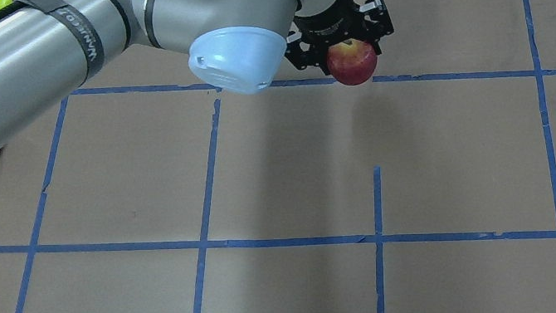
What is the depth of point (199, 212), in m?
0.81
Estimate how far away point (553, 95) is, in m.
0.86
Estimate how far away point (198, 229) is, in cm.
80.4
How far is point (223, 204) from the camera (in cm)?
81.8
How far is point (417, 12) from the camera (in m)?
0.93
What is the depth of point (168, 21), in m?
0.51
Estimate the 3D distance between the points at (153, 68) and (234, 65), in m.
0.48
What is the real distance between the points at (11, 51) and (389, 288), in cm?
53.6
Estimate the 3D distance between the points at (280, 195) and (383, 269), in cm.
17.7
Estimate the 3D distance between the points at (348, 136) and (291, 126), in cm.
8.8
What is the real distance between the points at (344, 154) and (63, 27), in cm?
46.6
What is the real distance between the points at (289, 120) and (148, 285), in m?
0.29
